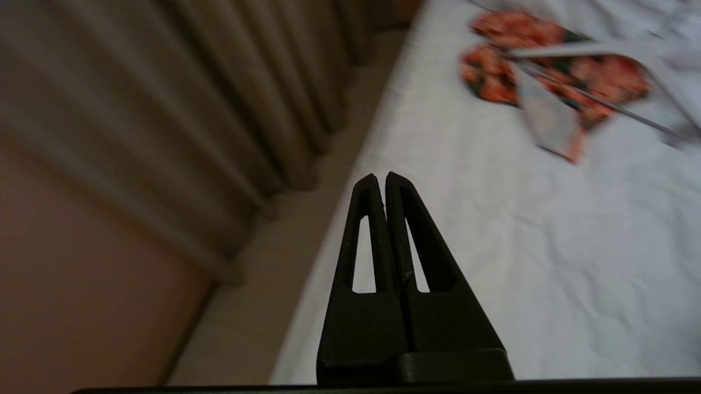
- range offset point [101, 166] behind point [643, 104]: 15.6cm
- point [205, 232] camera depth: 130.6cm
- depth diff point [121, 249] - point [425, 178]: 24.8cm
- point [118, 332] compared to point [633, 315], nearer: point [633, 315]
- point [101, 166]–point [118, 332] distance: 52.3cm
